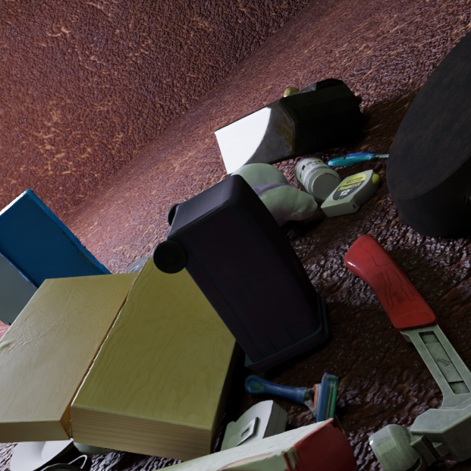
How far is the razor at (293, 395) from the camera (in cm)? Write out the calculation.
Edge pixels: (244, 387), (338, 384)
Physical span parallel to the image plane ≈ 7.8 cm
Span in the image = √((338 − 244)² + (387 − 384)²) = 94 px
Focal length ≈ 700 px
Distance from the camera = focal length × physical span / span in the image = 700 × 7.8 / 94 = 58.1 cm
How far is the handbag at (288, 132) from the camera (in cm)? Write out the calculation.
Edge pixels: (217, 143), (360, 99)
Physical span parallel to the image plane ≈ 22.5 cm
Span in the image = √((360 − 217)² + (143 − 99)²) = 150 px
Distance from the camera = focal length × physical span / span in the image = 700 × 22.5 / 150 = 105.0 cm
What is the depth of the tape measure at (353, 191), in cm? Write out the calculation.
Edge pixels: (373, 171), (328, 217)
Physical span parallel to the image plane ≈ 7.7 cm
Span in the image = √((373 − 328)² + (217 − 171)²) = 64 px
Distance from the camera = focal length × physical span / span in the image = 700 × 7.7 / 64 = 84.2 cm
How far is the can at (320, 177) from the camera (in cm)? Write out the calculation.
Edge pixels: (299, 160), (332, 191)
Physical span parallel to the image plane ≈ 6.0 cm
Span in the image = √((332 − 299)² + (191 − 160)²) = 45 px
Distance from the camera = focal length × physical span / span in the image = 700 × 6.0 / 45 = 93.3 cm
